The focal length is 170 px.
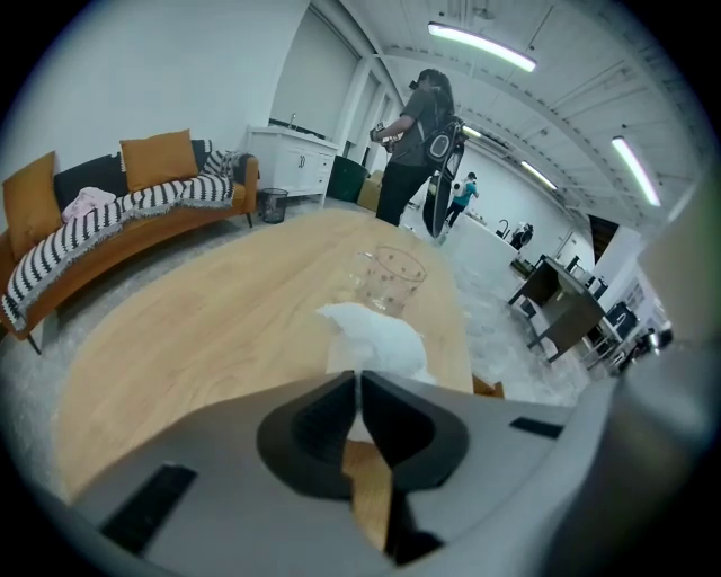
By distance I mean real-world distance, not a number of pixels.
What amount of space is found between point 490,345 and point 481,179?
16.556ft

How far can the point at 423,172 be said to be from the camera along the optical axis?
959 mm

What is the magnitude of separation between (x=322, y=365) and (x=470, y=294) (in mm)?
1782

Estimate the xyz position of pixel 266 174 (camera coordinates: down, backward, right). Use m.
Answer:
(-1.047, -1.272, -0.846)

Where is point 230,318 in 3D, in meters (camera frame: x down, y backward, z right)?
(0.038, -0.180, -0.159)

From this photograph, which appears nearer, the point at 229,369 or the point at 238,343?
the point at 229,369

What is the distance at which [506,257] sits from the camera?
188.4 centimetres

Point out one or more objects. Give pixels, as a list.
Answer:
- sofa (124,214)
- tissue (377,338)

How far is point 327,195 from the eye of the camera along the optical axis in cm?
267.7

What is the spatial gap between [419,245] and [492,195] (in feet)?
17.628

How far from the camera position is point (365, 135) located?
2.998 metres

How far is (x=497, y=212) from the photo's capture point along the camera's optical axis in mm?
3892

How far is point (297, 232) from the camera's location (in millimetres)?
392

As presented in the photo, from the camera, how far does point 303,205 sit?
2010 mm

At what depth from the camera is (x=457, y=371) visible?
22.3 centimetres

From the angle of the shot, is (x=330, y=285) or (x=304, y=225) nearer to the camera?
(x=330, y=285)

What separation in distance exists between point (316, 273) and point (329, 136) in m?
3.320

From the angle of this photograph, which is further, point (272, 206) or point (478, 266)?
point (478, 266)
